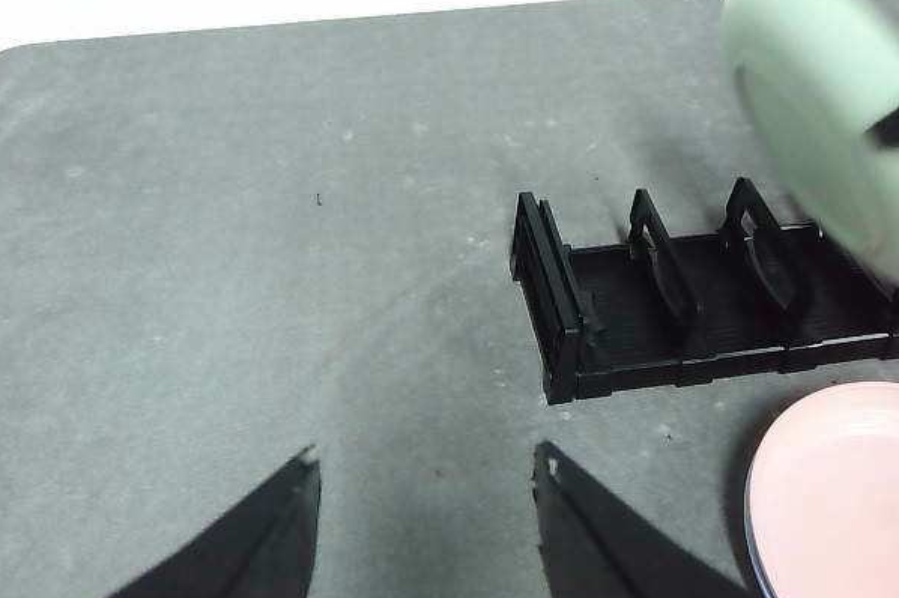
<question>How far the fingers are from the black rack at (x=759, y=295)?</question>
<answer>It's 0.413 meters.</answer>
<question>Range to the pink plate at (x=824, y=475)?</question>
<answer>0.398 meters.</answer>
<question>What vertical offset, in the gripper frame, lies between the pink plate and the gripper's approach axis?</question>
<answer>Nudge it 0.162 meters down.</answer>
<question>How far left or right of the fingertips is the pink plate?</question>
<answer>Looks like 0.228 meters to the right.</answer>
